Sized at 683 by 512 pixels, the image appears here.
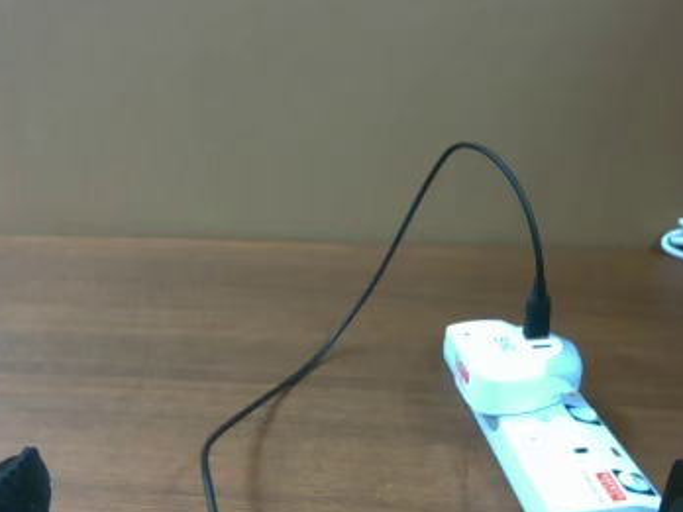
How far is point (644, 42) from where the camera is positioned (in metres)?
0.559

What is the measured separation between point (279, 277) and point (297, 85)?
17.7 cm

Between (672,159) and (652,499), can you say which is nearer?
(652,499)

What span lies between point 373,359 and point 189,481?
160 mm

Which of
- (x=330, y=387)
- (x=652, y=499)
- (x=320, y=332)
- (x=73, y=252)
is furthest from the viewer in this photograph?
(x=73, y=252)

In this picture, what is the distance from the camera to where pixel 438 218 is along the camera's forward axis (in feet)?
2.096

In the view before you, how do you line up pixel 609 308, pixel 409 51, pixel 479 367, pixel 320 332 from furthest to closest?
pixel 409 51 > pixel 609 308 > pixel 320 332 > pixel 479 367

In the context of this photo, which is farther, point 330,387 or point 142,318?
point 142,318

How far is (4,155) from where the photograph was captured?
0.624m

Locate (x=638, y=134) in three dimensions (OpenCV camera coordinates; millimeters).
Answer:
(282, -115, 596)

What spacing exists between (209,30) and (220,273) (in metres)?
0.217

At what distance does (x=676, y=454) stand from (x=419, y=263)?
0.937ft

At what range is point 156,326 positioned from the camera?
1.624 feet

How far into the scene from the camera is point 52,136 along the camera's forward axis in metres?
0.613

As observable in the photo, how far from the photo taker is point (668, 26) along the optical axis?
1.814 ft

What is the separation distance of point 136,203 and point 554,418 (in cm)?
45.4

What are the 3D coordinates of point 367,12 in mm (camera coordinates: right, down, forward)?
(24, -213, 557)

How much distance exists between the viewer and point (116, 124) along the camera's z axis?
0.607 m

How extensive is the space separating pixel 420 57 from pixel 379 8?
56 mm

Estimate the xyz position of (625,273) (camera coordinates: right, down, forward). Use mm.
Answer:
(267, 17, 591)

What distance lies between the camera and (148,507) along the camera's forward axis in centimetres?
33.4

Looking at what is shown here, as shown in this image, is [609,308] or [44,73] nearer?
[609,308]

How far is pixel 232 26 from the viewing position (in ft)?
1.854
